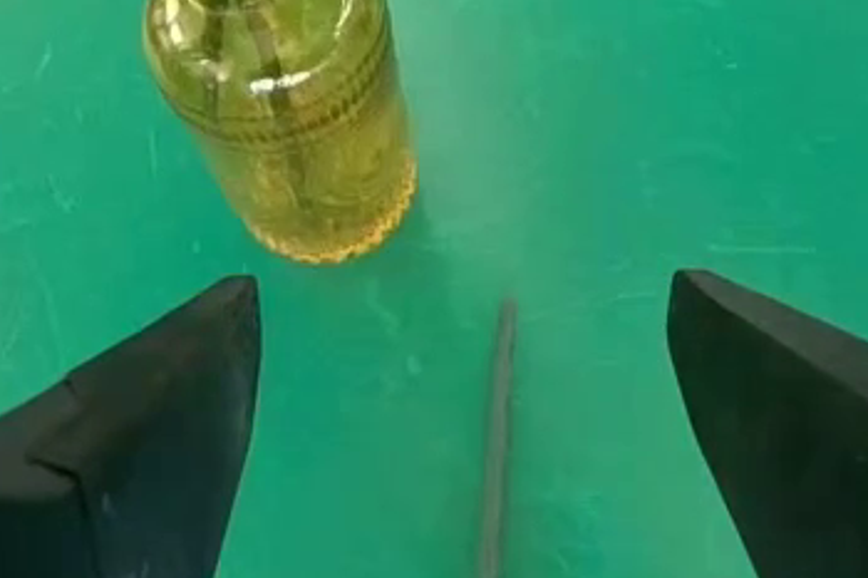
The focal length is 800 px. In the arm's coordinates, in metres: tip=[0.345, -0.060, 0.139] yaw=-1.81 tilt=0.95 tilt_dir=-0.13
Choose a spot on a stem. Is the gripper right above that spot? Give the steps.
Stem: pixel (492, 457)
Going straight down, the gripper lands at: (486, 514)
Offset right in the image ≈ 0.003 m
Offset up in the image ≈ 0.015 m
Image right, in the arm's axes = (cos(yaw), sin(yaw)) = (cos(-1.81), sin(-1.81)) = (-0.237, -0.972)
Image up, in the arm's axes = (-sin(yaw), cos(yaw)) = (0.972, -0.237)
Move = offset right × image right + offset up × image up = 0.003 × (-0.237, -0.972) + 0.015 × (0.972, -0.237) = (0.014, -0.006) m
New position = tip + move = (0.345, -0.060) + (0.014, -0.006) = (0.359, -0.066) m
Length of the move = √(0.014² + (-0.006)²) = 0.015 m
Lined up (within 0.02 m)? 0.015 < 0.02, so yes
